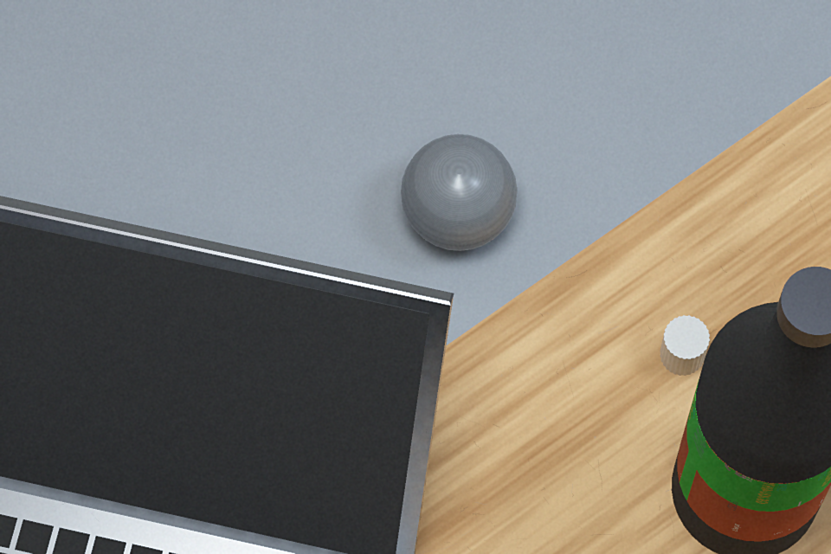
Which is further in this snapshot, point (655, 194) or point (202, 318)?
point (655, 194)

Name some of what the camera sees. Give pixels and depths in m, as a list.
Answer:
- ball [459,192]: 1.498 m

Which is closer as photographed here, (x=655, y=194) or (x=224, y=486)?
(x=224, y=486)

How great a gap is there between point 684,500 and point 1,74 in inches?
17.08

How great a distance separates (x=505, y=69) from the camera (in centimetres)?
158.3

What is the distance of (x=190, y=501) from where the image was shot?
4.833 ft

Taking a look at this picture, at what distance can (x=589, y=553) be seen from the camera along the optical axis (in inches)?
58.89

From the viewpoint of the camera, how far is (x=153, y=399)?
4.681 feet

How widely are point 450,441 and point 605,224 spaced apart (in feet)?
0.473

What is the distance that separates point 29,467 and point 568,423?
27.5 centimetres

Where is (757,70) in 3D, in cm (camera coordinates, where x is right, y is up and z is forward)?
(18.3, 11.1, 158.2)

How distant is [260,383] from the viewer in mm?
1403

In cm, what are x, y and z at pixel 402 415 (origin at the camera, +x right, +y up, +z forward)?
(-0.6, -6.6, 139.8)

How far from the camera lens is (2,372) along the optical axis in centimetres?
143.6

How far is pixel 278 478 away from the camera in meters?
1.447

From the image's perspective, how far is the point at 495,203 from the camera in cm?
150.5

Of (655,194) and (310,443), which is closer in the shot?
(310,443)

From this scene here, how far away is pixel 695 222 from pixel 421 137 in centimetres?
15.2
